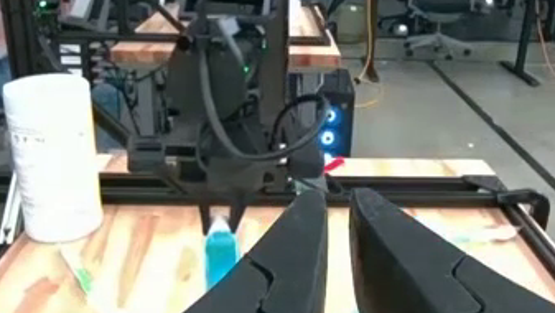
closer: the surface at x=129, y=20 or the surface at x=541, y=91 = surface at x=129, y=20
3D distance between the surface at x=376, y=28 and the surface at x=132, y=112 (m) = 3.15
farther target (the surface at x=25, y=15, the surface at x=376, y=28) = surface at x=376, y=28
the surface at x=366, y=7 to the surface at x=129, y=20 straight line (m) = 2.46
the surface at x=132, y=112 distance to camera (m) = 1.98
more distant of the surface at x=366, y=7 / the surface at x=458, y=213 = surface at x=366, y=7
